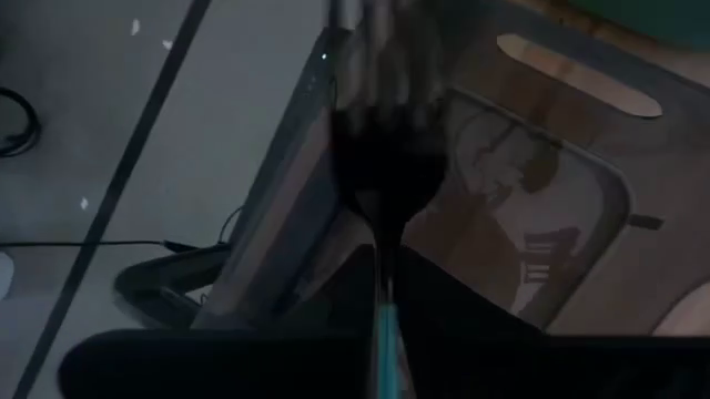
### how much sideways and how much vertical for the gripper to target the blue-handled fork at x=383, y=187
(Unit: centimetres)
Just 0.3 centimeters to the left and 2.7 centimeters up.

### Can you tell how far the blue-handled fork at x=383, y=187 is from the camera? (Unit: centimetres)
Maybe 9.3 centimeters.

